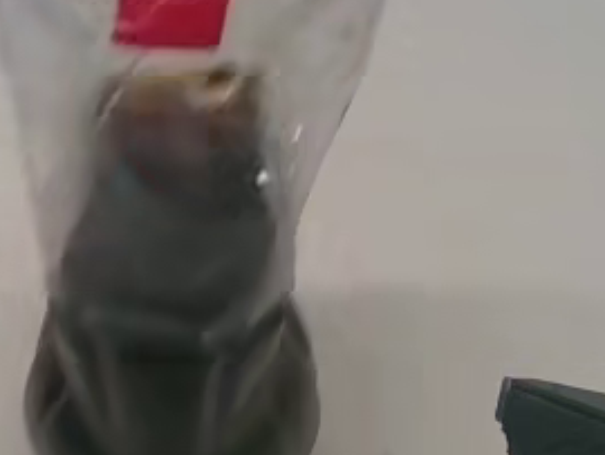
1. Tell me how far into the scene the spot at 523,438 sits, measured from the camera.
The depth is 10.1 centimeters.
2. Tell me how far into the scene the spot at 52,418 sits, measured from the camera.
The depth is 15.0 centimeters.
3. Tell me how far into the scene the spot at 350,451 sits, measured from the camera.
The depth is 17.7 centimeters.
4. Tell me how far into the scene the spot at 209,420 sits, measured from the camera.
The depth is 14.3 centimeters.
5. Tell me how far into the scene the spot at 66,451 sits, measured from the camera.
The depth is 14.8 centimeters.
